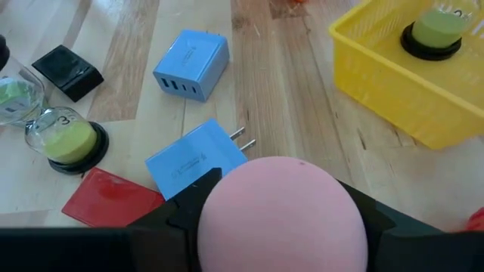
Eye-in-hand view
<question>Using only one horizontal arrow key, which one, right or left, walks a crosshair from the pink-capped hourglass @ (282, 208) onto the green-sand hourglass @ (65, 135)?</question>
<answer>left</answer>
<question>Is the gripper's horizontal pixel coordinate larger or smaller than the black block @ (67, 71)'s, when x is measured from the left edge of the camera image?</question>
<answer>larger</answer>
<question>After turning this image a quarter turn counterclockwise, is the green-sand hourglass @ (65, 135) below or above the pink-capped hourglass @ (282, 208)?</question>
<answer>below</answer>
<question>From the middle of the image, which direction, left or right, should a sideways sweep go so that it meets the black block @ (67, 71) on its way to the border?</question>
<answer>left</answer>
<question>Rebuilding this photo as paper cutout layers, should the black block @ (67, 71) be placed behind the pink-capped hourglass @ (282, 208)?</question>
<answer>yes</answer>
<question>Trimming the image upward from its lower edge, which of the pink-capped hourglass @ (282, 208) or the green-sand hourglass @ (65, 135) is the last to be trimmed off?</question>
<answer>the green-sand hourglass</answer>
